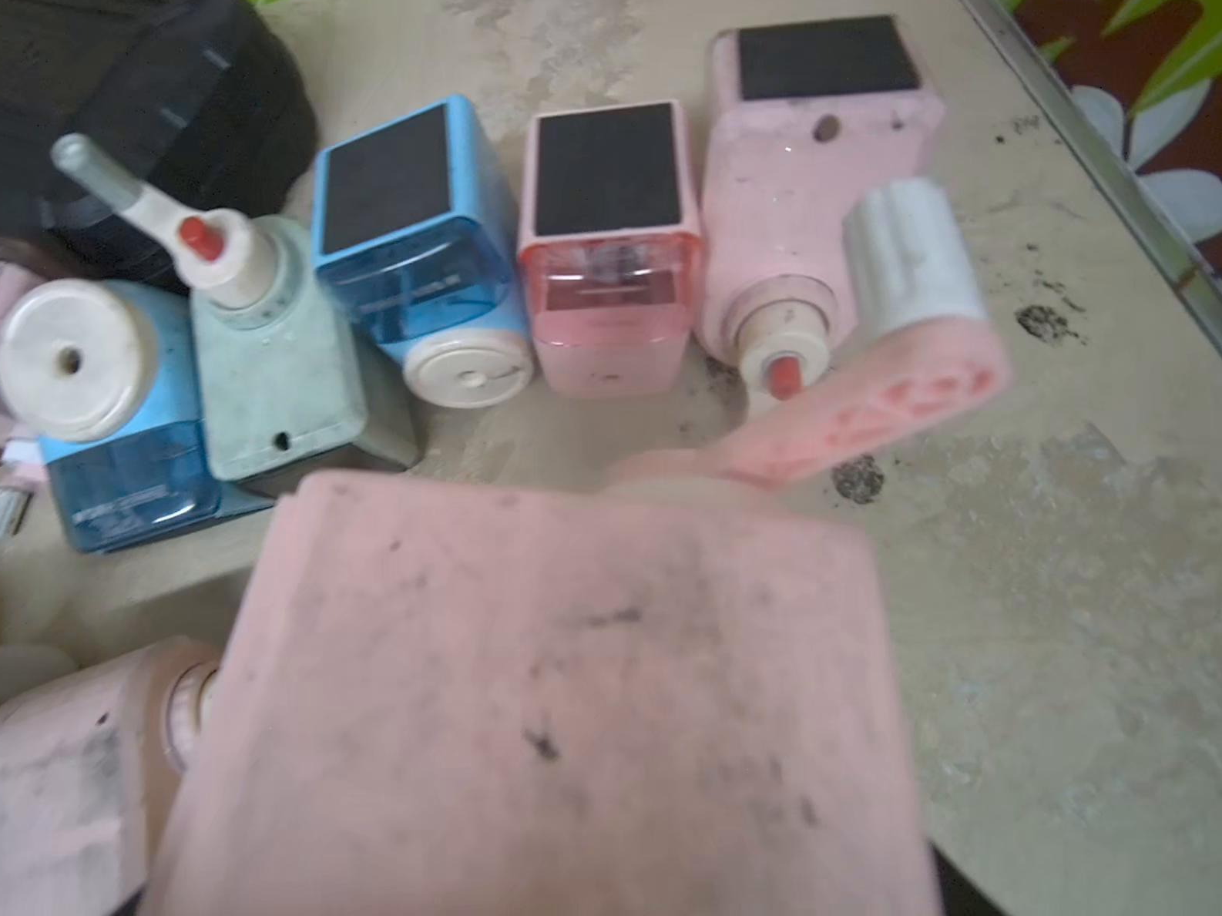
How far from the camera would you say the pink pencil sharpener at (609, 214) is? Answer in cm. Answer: About 14.9 cm from the camera.
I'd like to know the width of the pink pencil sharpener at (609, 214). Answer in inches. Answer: 2.0 in or so.
